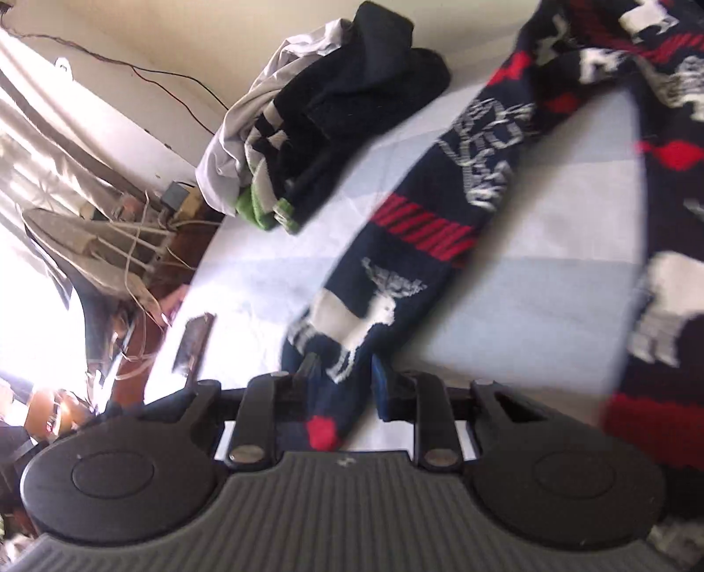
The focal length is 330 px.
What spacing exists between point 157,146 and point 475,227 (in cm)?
60.9

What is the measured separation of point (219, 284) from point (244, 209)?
97 mm

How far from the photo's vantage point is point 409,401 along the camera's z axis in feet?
0.274

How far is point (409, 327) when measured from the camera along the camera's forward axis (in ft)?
0.470

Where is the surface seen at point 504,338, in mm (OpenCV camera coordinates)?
(58, 16, 120)

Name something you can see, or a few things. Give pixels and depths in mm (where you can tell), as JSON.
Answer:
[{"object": "phone", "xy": [194, 339], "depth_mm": 339}, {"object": "sleeve", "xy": [440, 220]}]

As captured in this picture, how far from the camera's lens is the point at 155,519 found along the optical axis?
3.8 centimetres

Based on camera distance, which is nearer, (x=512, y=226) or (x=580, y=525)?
(x=580, y=525)

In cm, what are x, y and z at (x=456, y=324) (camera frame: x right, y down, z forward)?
(4.3, 1.1, 13.8)

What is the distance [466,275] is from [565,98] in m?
0.123

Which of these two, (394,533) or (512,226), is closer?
(394,533)

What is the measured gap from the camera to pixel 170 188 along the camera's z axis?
522mm

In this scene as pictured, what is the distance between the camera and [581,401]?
0.090 metres

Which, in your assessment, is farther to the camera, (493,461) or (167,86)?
(167,86)

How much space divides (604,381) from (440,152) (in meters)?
0.147

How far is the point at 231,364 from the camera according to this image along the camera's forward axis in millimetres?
260

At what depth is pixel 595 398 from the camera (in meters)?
0.087

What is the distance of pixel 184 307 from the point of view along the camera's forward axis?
44.7 cm
